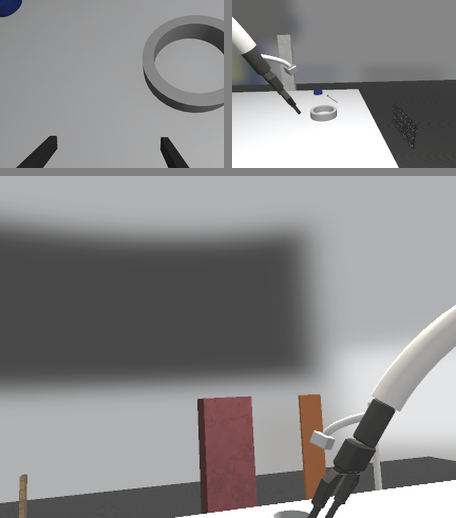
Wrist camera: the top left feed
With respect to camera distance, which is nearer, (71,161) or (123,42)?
(71,161)

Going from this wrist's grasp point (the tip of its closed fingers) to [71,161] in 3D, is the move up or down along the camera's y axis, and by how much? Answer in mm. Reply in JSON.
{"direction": "down", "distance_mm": 28}

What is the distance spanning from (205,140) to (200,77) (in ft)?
0.203

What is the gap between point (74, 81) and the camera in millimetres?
200

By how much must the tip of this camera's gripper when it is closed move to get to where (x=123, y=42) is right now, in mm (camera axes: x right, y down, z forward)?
(17, -100, 72)

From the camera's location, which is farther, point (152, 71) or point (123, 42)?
point (123, 42)

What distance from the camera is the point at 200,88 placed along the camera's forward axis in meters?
0.163

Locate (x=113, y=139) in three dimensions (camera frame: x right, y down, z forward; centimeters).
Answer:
(0.2, 5.5, 16.3)

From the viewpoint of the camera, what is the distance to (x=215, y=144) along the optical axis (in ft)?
0.463

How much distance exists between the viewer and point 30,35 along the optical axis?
249 mm

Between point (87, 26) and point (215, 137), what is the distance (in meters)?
0.199

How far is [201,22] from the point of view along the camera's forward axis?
0.539 ft

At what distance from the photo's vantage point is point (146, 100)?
171mm

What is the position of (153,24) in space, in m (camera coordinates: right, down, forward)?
(0.053, -0.076, 0.207)

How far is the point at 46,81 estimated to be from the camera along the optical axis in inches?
8.24

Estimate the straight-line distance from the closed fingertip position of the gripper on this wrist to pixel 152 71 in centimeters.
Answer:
7.6

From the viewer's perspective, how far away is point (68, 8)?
254mm

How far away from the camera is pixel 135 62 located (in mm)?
191

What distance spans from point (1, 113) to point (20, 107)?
2.5 centimetres

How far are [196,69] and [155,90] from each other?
5.5cm

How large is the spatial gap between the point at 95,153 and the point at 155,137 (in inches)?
2.34

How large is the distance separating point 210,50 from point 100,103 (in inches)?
5.26

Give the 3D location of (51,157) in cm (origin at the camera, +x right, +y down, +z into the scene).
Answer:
(-6.1, 7.4, 17.0)
